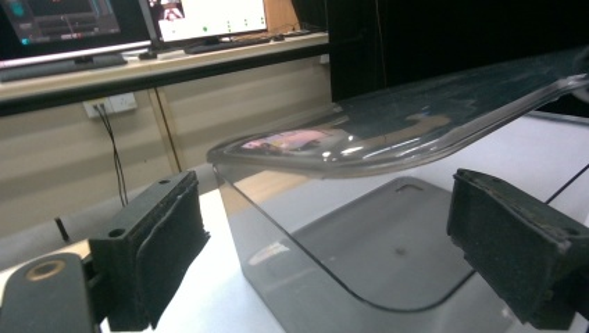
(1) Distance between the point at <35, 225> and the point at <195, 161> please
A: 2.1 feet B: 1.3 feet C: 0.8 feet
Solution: A
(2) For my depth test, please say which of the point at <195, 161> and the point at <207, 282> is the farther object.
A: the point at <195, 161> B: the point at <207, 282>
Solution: A
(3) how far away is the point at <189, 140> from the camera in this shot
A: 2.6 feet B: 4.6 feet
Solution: B
